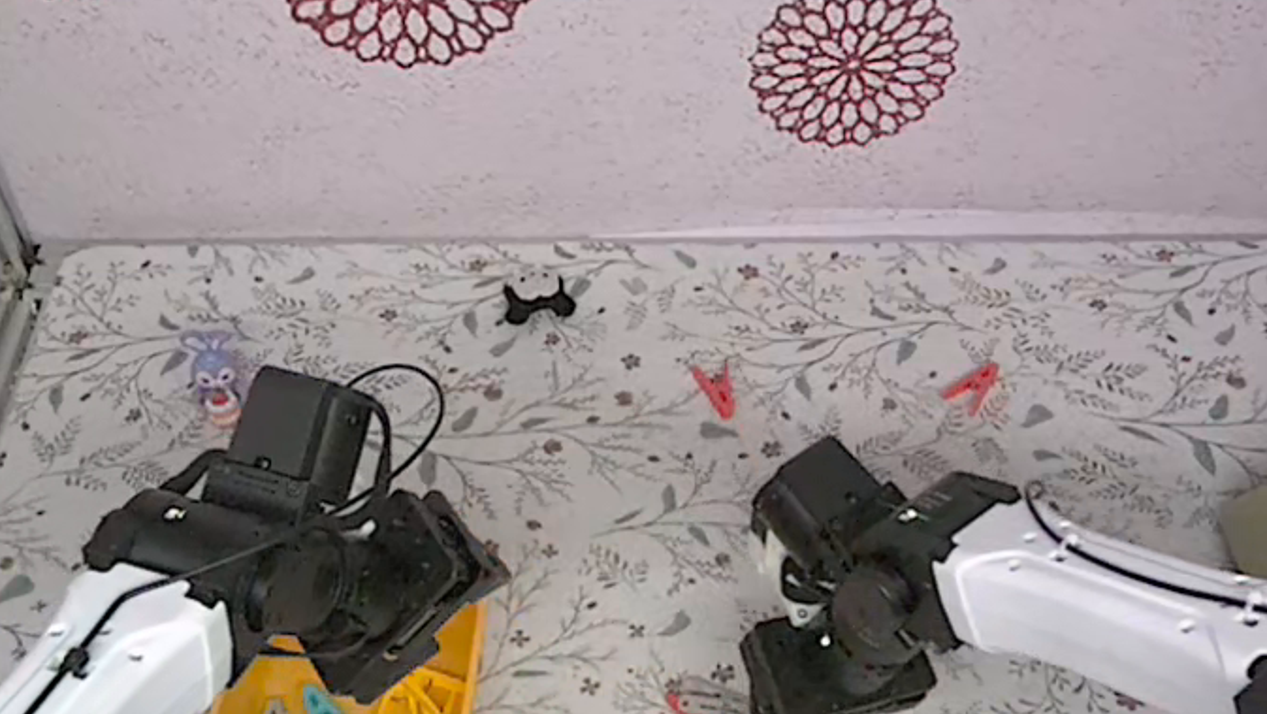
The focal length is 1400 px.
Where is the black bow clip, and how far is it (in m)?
(561, 302), 1.190 m
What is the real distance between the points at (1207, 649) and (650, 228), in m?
0.797
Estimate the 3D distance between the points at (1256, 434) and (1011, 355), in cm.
19.8
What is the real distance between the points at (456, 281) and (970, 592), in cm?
67.5
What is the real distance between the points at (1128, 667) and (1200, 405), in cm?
61.6
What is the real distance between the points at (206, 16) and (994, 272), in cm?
69.5
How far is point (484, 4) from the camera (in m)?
1.105
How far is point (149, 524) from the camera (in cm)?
60.0
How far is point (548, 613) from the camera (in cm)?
101.5
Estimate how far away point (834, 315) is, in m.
1.201
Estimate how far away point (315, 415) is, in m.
0.660
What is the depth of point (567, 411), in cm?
112.8
